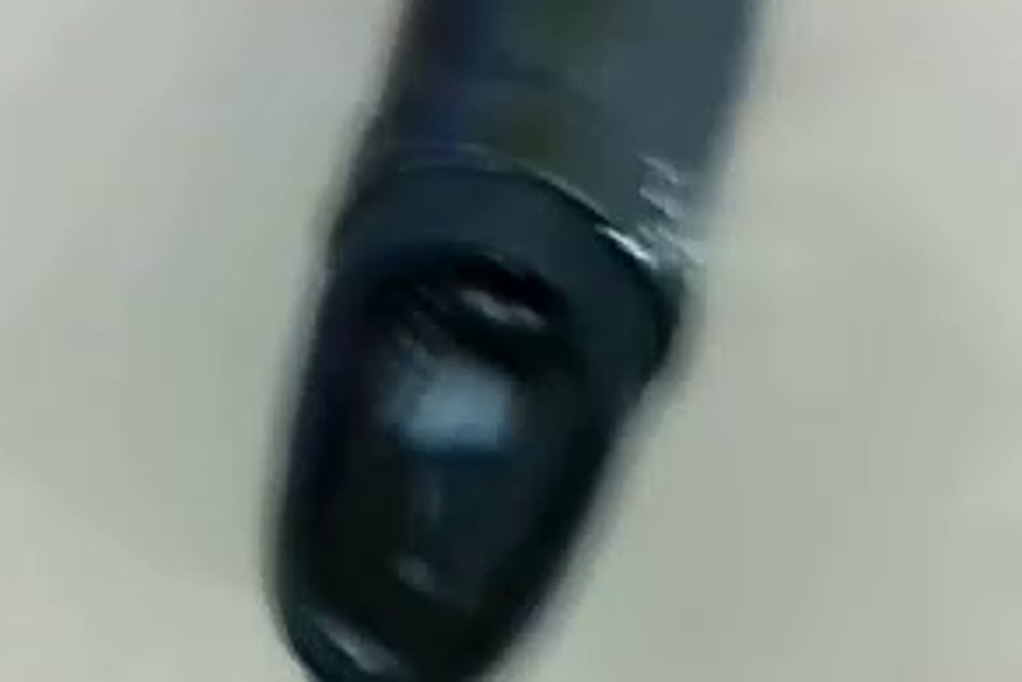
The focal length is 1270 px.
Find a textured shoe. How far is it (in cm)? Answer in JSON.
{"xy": [512, 243], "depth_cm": 22.6}
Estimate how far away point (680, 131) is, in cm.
25.2
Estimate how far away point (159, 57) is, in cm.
31.9
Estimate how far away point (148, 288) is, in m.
0.33
